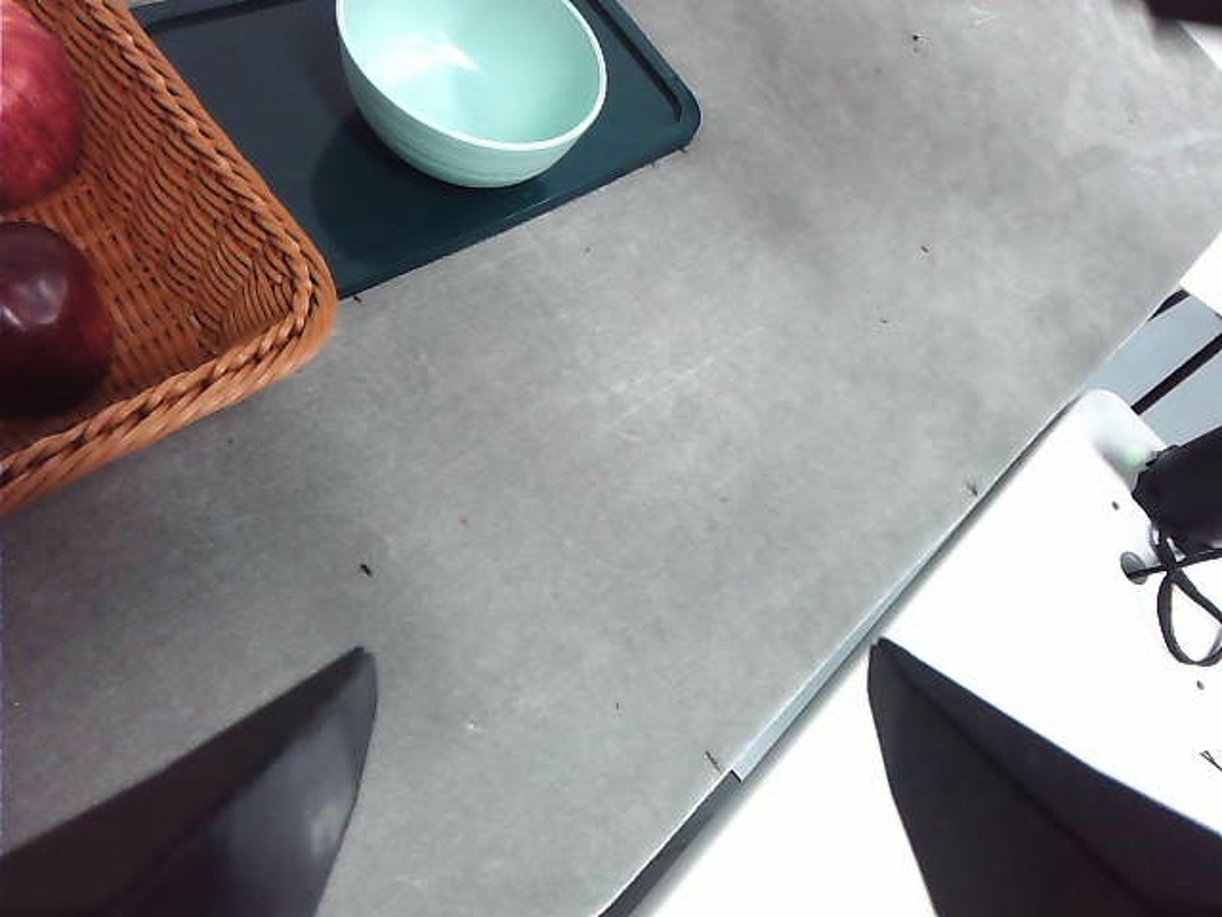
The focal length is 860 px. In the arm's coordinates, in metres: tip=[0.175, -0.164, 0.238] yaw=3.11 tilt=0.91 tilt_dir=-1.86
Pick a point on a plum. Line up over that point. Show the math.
Plum: at (48, 316)
Going straight down, the gripper lands at: (427, 837)
Gap right in the picture ~ -0.142 m
Gap up in the picture ~ 0.138 m
Picture right, in the arm's axes = (cos(yaw), sin(yaw)) = (cos(3.11), sin(3.11)) = (-1.000, 0.032)
Picture up, in the arm's axes = (-sin(yaw), cos(yaw)) = (-0.032, -1.000)
Move = gap right * picture right + gap up * picture up = -0.142 * (-1.000, 0.032) + 0.138 * (-0.032, -1.000) = (0.138, -0.143) m
New position = tip + move = (0.175, -0.164) + (0.138, -0.143) = (0.313, -0.307) m
Distance to move = sqrt(0.138**2 + (-0.143)**2) = 0.199 m
Lined up to begin with (within 0.02 m)? 0.199 >= 0.02, so no
